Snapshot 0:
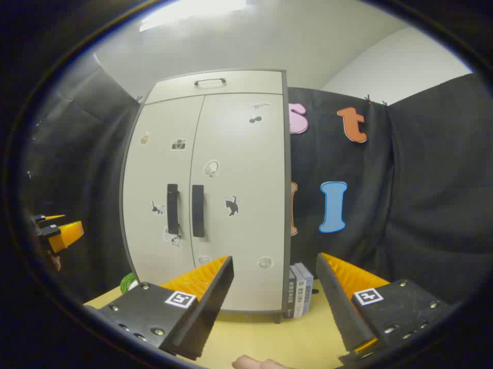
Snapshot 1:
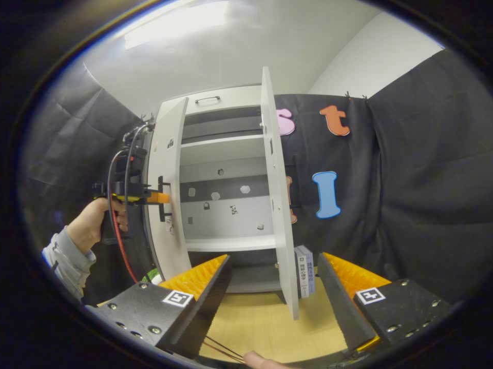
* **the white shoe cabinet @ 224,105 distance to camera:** 62.3 centimetres.
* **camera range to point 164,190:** 42.4 centimetres.
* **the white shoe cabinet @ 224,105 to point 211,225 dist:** 66.7 centimetres.
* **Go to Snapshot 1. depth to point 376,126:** 80.7 centimetres.
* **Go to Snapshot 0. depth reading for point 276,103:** 45.0 centimetres.
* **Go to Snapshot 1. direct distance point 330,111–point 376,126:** 36.0 centimetres.
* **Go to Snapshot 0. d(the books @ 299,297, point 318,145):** 84.0 centimetres.
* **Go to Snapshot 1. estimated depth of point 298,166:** 91.0 centimetres.
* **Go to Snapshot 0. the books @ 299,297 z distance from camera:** 47.6 centimetres.
